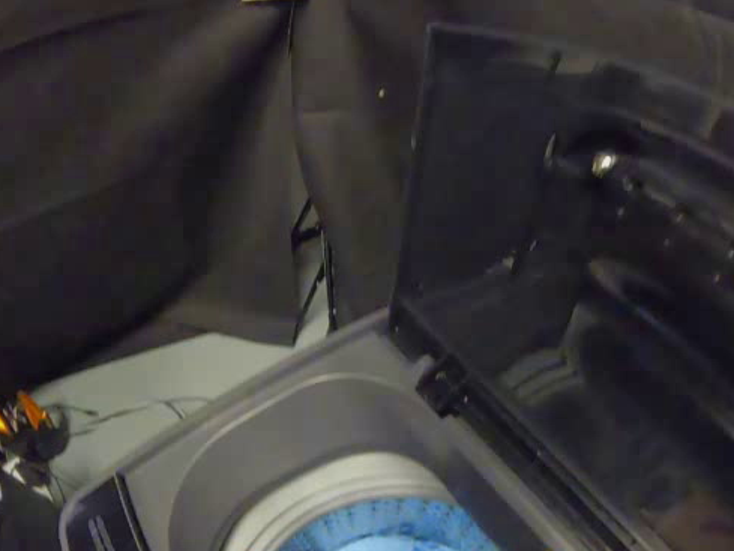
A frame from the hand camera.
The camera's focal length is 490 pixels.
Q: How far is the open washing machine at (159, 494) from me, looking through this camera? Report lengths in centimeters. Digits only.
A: 20.2
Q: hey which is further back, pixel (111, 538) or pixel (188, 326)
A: pixel (188, 326)
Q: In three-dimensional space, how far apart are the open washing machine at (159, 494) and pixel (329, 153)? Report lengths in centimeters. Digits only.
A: 71.8
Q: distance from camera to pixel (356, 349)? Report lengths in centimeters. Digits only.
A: 27.3
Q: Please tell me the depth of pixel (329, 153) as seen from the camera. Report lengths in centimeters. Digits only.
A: 82.4
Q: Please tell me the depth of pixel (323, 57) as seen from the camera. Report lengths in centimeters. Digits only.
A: 76.2
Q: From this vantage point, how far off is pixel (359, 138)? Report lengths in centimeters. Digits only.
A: 80.8
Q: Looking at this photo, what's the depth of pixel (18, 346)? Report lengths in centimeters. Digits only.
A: 80.2
